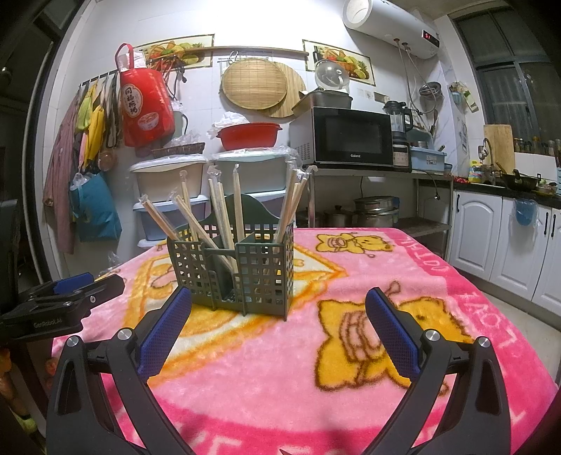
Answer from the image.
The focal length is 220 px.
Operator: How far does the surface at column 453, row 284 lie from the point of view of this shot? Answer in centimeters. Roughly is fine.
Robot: Close to 27 cm.
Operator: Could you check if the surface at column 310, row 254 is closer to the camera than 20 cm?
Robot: no
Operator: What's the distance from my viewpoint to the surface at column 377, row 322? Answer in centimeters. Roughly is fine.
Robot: I'd say 9 cm.
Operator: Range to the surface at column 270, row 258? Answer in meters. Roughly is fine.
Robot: Around 0.26 m.
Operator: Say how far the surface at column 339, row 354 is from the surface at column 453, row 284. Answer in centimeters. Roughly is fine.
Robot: 25 cm or so.
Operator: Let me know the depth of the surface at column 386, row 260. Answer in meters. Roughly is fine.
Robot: It's about 0.43 m away.
